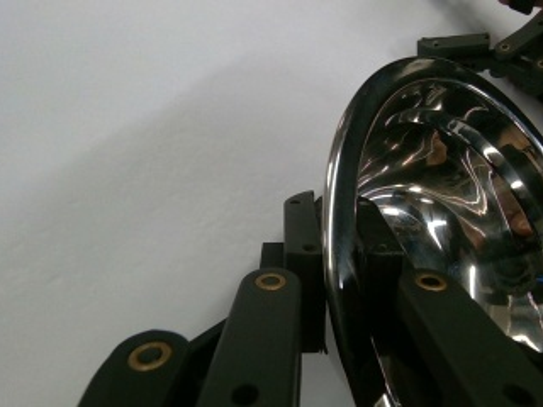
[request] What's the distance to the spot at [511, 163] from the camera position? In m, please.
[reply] 0.165 meters or so.
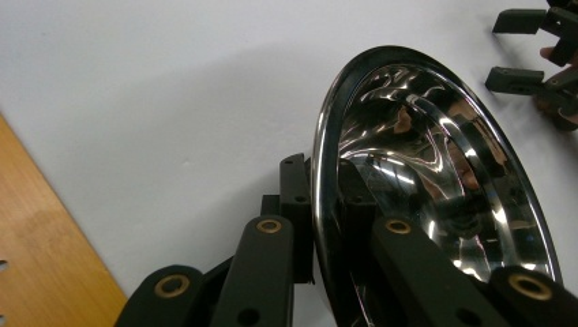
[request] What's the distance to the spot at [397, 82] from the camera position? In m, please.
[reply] 0.155 meters or so.
